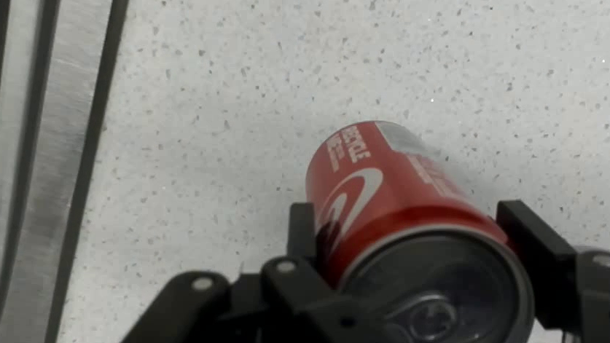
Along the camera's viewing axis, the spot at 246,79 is 25.5 cm out.
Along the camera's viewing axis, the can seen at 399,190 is 15.0 cm out.
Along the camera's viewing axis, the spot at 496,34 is 25.3 cm out.
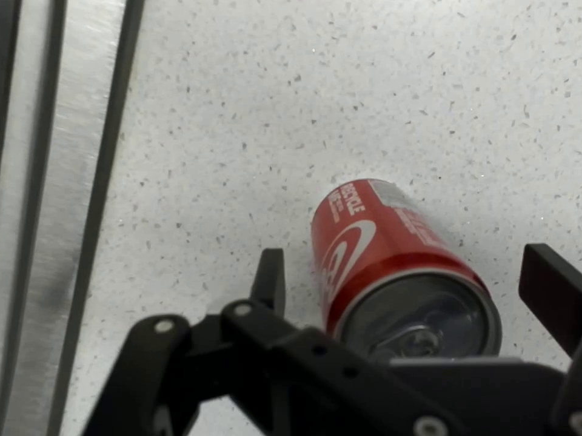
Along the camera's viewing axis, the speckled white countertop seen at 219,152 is 21.8 cm out.
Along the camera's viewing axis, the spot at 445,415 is 7.2 cm out.
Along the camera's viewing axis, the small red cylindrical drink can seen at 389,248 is 14.6 cm out.
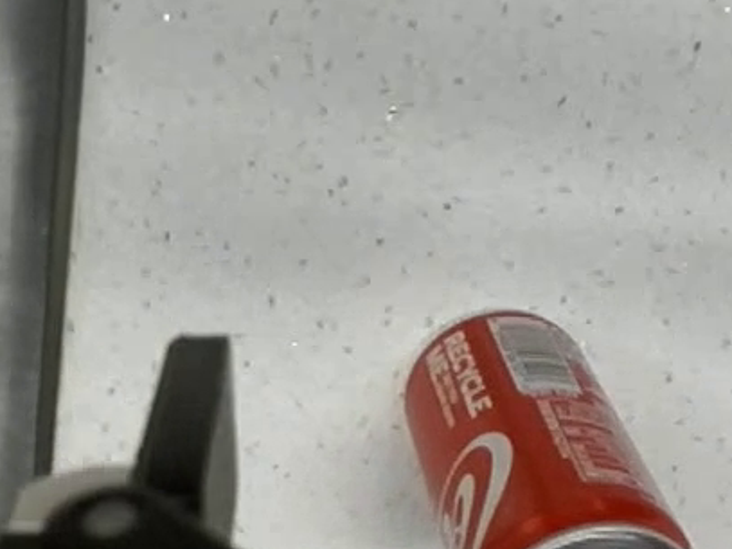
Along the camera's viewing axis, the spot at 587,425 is 34.3 cm out.
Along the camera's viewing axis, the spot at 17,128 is 33.0 cm out.
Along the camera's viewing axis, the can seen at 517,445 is 33.4 cm out.
